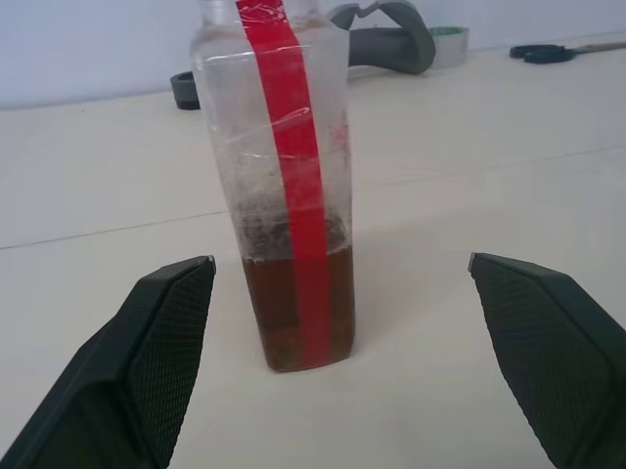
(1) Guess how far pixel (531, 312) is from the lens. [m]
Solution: about 0.075 m
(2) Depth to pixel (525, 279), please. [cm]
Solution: about 7.8 cm
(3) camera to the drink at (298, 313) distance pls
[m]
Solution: about 0.151 m
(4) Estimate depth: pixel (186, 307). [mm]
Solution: about 81 mm
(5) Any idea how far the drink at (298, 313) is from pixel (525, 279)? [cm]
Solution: about 9.1 cm
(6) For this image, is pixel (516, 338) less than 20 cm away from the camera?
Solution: yep
